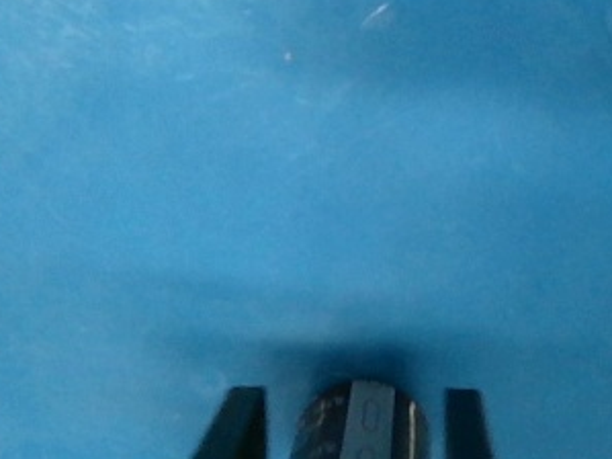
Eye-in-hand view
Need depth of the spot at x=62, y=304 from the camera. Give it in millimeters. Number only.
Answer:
181
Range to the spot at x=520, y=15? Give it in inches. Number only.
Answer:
5.7
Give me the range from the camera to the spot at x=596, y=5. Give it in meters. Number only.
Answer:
0.143
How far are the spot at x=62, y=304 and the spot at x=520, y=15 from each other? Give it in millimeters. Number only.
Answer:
115
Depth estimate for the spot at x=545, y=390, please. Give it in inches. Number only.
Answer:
6.7
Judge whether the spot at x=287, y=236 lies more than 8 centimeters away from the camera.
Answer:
yes
